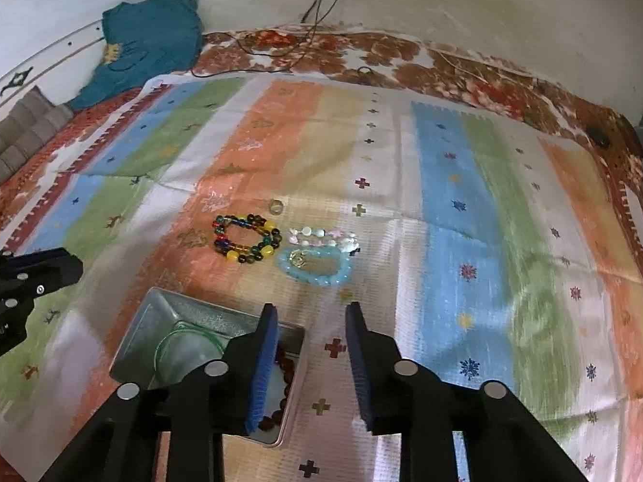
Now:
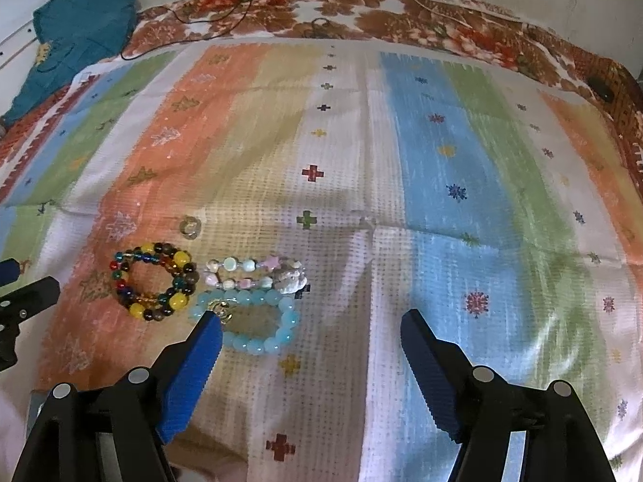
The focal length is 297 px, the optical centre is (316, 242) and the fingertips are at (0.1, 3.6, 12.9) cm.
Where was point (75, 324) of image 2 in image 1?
[173, 262]
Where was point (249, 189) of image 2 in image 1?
[320, 188]
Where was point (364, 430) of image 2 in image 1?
[394, 336]
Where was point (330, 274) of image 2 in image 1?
[373, 243]
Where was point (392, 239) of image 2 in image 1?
[413, 226]
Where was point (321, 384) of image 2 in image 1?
[365, 306]
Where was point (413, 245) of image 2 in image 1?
[427, 231]
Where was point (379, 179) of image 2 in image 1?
[407, 192]
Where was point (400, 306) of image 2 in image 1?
[417, 266]
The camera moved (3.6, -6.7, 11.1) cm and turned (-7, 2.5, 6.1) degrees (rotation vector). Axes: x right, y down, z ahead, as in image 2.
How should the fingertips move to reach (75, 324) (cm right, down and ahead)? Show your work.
Match in image 1: (173, 262)
Lens distortion: too large to triangulate
Depth by eye ≈ 18.6 cm
Right of the camera ≈ -20.8 cm
Down from the camera ≈ 7.0 cm
Offset = (right, down, depth) - fingertips = (-20.8, 7.0, 18.6) - (0.1, 3.6, 12.9) = (-20.9, 3.4, 5.7) cm
If I closed now, would that point be between the fingertips? no
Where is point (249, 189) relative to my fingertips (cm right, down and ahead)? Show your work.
Match in image 1: (320, 188)
Lens distortion: small
Corrected for the turn = (320, 188) rotated by (7, -2.5, -6.1) degrees = (299, 150)
Parallax in x = 299 - 249 = 50 px
Pixels from centre = 299 - 316 = -17 px
Depth = (focal length · move right - pixels from centre · move ahead) / parallax = (297 · 3.6 - (-17) · 11.1) / 50 = (1069.2 - (-188.7)) / 50 = 1257.9 / 50 = 25.2 cm
Right of the camera ≈ -5.8 cm
Down from the camera ≈ -4.6 cm
Offset = (right, down, depth) - fingertips = (-5.8, -4.6, 25.2) - (0.1, 3.6, 12.9) = (-5.9, -8.2, 12.3) cm
If I closed now, would that point be between the fingertips? no
